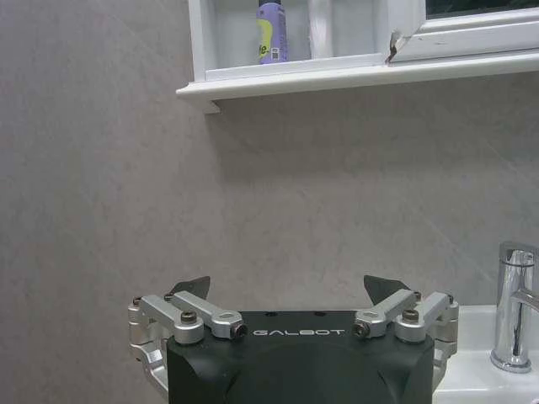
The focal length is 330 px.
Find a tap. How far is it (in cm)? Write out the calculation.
Position in the image: (517, 298)
Edges: (511, 371), (522, 244)
Size in pixels = √((522 - 511)² + (371 - 244)²) = 127 px
Real size ≈ 19.5 cm
Depth = focal length · real size / size in pixels = 330 · 19.5 / 127 = 50.7 cm
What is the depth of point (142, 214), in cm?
61.9
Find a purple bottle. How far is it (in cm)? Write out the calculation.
Position in the image: (272, 50)
Edges: (261, 32), (285, 30)
Size in pixels = √((285 - 261)² + (32 - 30)²) = 24 px
Real size ≈ 3.7 cm
Depth = focal length · real size / size in pixels = 330 · 3.7 / 24 = 50.9 cm
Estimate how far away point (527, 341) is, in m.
0.494
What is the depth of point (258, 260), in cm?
60.4
